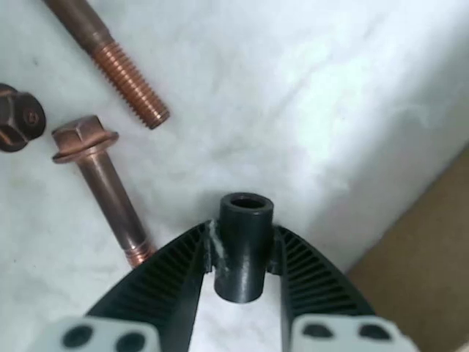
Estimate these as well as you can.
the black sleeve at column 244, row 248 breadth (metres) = 0.028
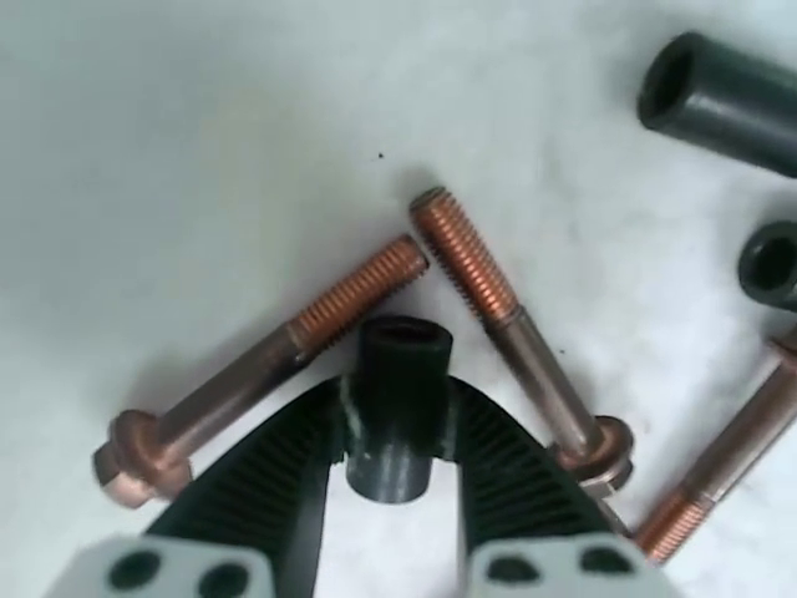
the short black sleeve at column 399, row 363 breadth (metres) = 0.024
